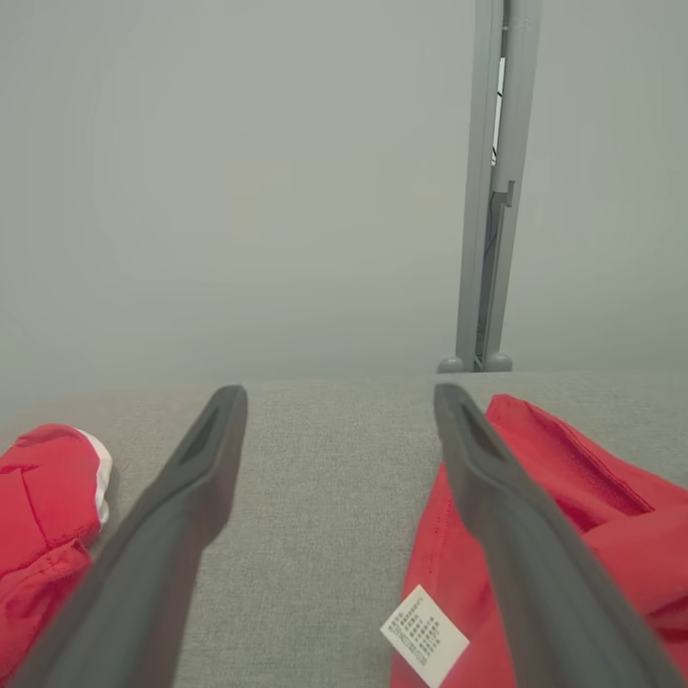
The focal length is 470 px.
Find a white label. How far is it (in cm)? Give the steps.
Position in the image: (421, 634)
Edges: (404, 658), (447, 618)
Span in pixels = √((447 − 404)² + (658 − 618)²) = 59 px
Real span ≈ 2.3 cm
Distance from the camera = focal length × real span / span in pixels = 470 × 2.3 / 59 = 18.3 cm
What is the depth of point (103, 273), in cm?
70.1
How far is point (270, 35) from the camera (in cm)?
54.6
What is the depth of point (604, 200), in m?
0.619
